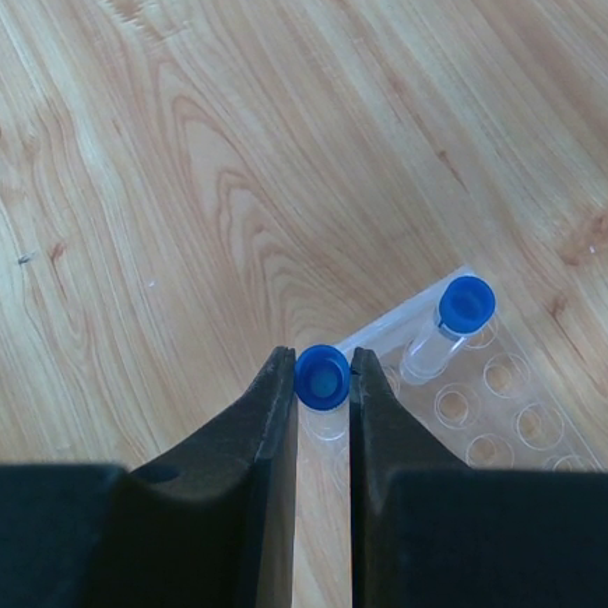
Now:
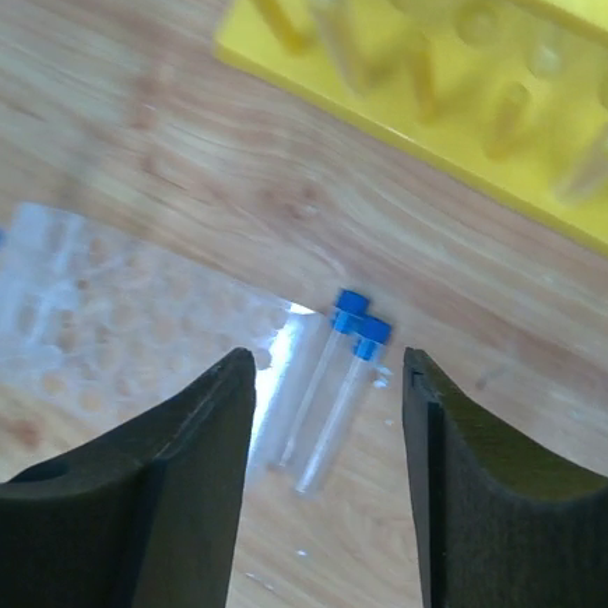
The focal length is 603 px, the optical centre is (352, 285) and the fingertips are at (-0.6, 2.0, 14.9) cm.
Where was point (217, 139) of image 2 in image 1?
out of view
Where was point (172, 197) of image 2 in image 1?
[562, 356]
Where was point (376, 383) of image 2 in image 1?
out of view
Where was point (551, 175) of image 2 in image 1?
out of view
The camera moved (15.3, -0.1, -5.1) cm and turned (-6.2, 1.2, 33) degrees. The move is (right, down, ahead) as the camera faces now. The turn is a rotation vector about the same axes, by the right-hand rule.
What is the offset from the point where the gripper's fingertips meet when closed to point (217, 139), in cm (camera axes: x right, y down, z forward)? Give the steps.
Same point in image 1: out of view, so can't triangulate
Depth by eye ≈ 27.4 cm
Right of the camera = (x − centre x) × depth ÷ focal length = (217 − 352) × 27.4 ÷ 603 = -6.1 cm
Down from the camera = (y − centre y) × depth ÷ focal length = (139 − 285) × 27.4 ÷ 603 = -6.6 cm
From the fingertips = (right, down, depth) − fingertips = (-6.1, -6.6, 27.4) − (-0.6, 2.0, 14.9) = (-5.5, -8.6, 12.5) cm
Between the fingers? no
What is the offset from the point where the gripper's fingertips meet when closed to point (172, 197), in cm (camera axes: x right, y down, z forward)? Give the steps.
Same point in image 1: (562, 356)
Lens distortion: small
Without the rotation = (562, 356) rotated by (6.2, -1.2, -33) degrees = (536, 172)
Parallax in x = 536 − 172 = 364 px
Pixels from centre = 536 − 352 = 184 px
Depth = (focal length × move right − pixels from centre × move ahead) ÷ parallax = (603 × 15.3 − 184 × (-5.1)) ÷ 364 = (9225.9 − (-938.4)) ÷ 364 = 10164.3 ÷ 364 = 27.9 cm
Right of the camera = (x − centre x) × depth ÷ focal length = (172 − 352) × 27.9 ÷ 603 = -8.3 cm
Down from the camera = (y − centre y) × depth ÷ focal length = (197 − 285) × 27.9 ÷ 603 = -4.1 cm
From the fingertips = (right, down, depth) − fingertips = (-8.3, -4.1, 27.9) − (-0.6, 2.0, 14.9) = (-7.7, -6.1, 13.0) cm
Between the fingers? no
